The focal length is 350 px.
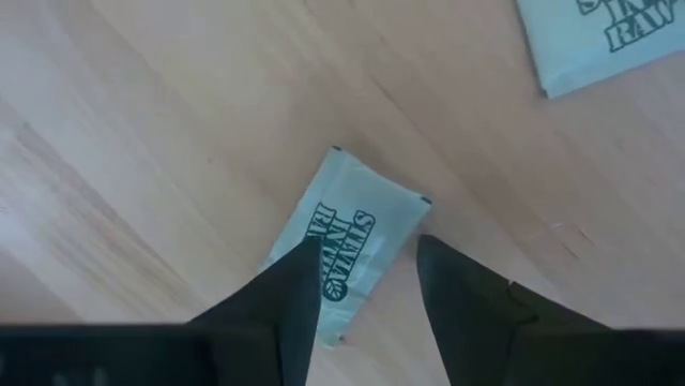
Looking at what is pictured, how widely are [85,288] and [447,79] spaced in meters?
0.149

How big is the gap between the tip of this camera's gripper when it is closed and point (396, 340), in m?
0.035

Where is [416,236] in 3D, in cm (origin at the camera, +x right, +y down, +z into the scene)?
(2.4, 1.4, 10.8)

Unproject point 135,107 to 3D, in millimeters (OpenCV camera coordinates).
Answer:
(-65, -27, 109)

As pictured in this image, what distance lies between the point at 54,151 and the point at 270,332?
0.115 m

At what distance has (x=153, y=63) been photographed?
0.105 metres

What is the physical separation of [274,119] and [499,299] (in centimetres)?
7.7

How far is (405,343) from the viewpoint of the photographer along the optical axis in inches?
4.68

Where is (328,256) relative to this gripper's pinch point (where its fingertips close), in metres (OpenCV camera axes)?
(-0.015, 0.002, 0.002)

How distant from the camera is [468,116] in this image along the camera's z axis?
97 millimetres

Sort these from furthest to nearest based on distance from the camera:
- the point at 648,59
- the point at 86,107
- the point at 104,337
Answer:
1. the point at 86,107
2. the point at 648,59
3. the point at 104,337

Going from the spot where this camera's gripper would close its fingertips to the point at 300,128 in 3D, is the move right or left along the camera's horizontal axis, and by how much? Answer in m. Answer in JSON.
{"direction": "left", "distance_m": 0.023}

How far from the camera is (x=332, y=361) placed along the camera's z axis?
0.409ft

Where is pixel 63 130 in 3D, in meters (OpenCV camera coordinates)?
(-0.093, -0.021, 0.114)

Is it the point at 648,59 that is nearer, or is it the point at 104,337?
the point at 104,337

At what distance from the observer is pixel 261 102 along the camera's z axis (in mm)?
104

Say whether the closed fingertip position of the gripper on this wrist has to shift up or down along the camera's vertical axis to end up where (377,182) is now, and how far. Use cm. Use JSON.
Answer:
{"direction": "up", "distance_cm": 2.2}

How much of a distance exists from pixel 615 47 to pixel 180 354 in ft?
0.379

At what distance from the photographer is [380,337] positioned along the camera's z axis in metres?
0.119

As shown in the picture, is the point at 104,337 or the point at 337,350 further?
the point at 337,350

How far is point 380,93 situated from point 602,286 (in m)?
0.090

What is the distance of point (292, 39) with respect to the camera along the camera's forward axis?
0.098 m

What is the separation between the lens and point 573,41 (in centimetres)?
8.9

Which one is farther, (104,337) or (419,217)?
(419,217)

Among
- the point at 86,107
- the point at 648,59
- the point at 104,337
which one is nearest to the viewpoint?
the point at 104,337

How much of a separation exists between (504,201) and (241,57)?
0.290 ft

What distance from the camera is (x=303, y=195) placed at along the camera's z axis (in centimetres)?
11.0
